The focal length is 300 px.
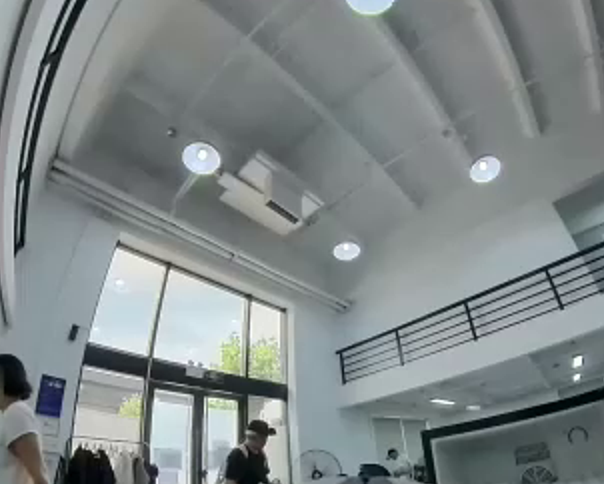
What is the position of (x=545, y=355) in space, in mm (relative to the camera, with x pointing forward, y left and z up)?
(3472, -3751, -1570)

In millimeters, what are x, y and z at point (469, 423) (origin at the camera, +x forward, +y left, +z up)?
(461, -328, -351)

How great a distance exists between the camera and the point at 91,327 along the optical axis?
375.2 cm

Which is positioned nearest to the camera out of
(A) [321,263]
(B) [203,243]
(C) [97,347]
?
(C) [97,347]

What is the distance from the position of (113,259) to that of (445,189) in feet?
19.67

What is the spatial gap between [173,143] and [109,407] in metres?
3.99

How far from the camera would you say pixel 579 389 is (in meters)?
3.75

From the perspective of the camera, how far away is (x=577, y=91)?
4.01 meters

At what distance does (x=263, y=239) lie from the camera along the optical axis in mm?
6142

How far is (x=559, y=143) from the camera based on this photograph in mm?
4510

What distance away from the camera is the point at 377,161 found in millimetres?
5358

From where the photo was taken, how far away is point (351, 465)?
4.67m

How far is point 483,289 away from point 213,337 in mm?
4715

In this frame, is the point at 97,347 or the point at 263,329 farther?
the point at 263,329

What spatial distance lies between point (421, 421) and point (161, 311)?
18.978 ft

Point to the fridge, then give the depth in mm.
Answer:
(527, 467), 443 mm

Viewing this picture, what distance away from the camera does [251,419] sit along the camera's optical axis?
4454 millimetres

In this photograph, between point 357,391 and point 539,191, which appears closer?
point 539,191
